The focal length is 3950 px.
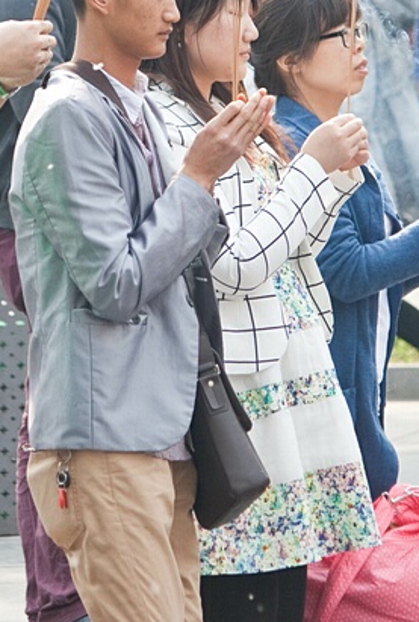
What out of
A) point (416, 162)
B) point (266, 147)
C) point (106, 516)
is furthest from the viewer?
point (416, 162)

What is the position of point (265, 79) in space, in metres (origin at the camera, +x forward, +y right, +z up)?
(8.20, 0.12, 0.48)

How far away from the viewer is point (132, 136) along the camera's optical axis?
257 inches

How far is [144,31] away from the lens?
6590 mm

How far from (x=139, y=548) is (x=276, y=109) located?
6.76ft

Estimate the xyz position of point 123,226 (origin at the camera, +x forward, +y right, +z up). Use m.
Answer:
(6.21, -0.14, 0.13)

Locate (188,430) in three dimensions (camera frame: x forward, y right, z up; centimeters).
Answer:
(638, -3, -19)

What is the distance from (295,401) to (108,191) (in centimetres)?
106

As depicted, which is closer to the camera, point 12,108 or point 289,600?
point 289,600

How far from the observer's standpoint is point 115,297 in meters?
6.08

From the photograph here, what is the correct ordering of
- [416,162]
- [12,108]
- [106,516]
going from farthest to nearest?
[416,162], [12,108], [106,516]

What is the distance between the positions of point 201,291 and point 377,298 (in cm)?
127

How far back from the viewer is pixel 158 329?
634 centimetres

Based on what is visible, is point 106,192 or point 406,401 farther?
point 406,401

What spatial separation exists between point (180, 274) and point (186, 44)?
1.14 meters

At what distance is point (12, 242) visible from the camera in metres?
9.27

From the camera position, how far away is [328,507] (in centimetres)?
720

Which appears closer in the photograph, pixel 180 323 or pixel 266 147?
pixel 180 323

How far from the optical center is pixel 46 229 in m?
6.31

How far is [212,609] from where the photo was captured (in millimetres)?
7034

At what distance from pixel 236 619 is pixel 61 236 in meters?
1.03

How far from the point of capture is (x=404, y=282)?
26.8ft

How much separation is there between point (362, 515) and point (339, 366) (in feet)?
2.00
